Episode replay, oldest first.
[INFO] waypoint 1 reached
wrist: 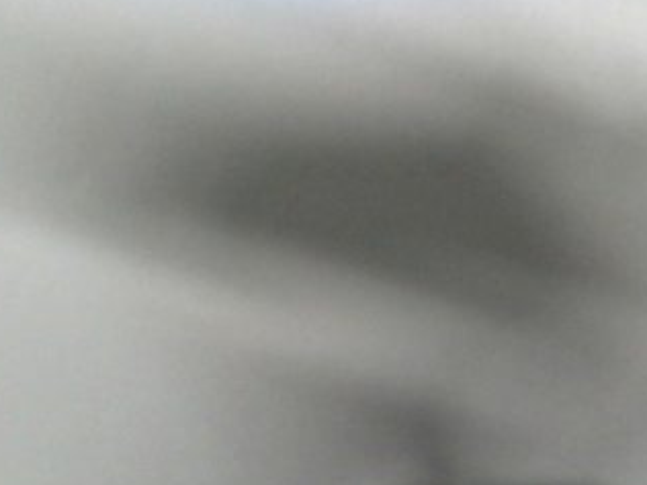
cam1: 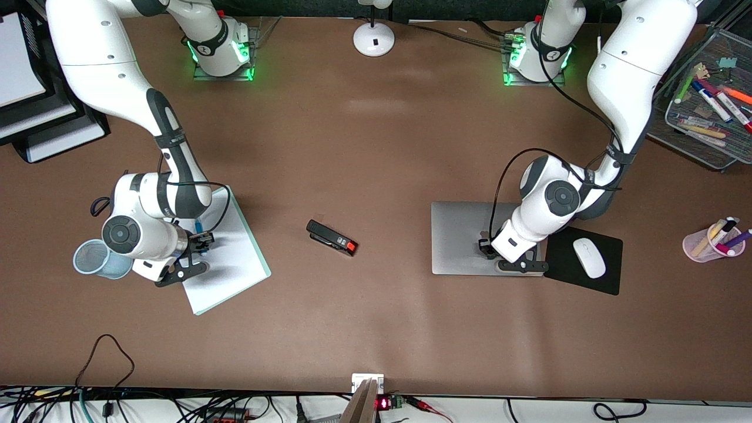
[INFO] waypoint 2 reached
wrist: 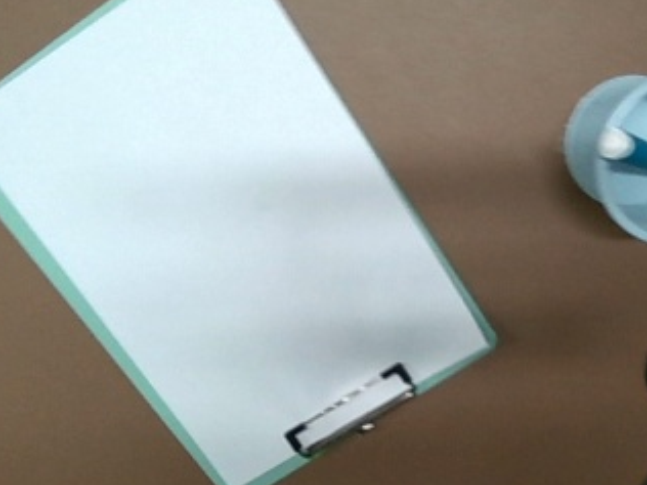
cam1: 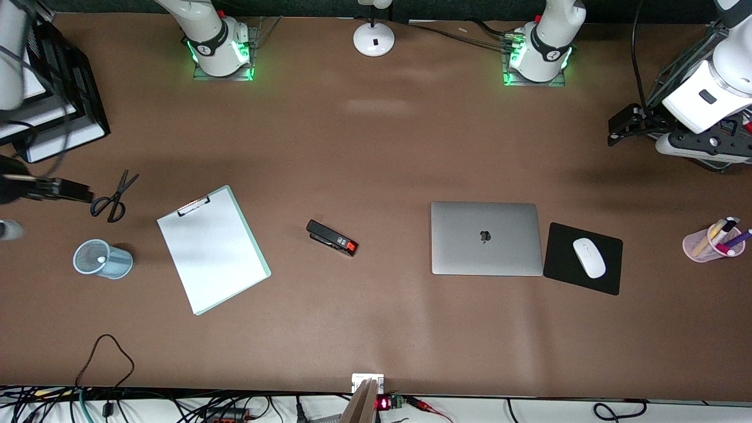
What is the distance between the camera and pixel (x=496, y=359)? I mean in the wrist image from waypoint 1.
Estimated at 5.7 inches.
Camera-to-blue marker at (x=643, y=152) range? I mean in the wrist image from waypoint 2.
The camera is 16.0 inches from the blue marker at (x=643, y=152).
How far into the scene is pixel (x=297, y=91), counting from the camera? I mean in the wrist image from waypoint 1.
The camera is 5.6 inches from pixel (x=297, y=91).
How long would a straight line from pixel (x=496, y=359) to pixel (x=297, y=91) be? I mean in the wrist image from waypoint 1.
2.4 inches or so.
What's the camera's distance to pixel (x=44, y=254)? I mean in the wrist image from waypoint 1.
Looks like 6.1 inches.
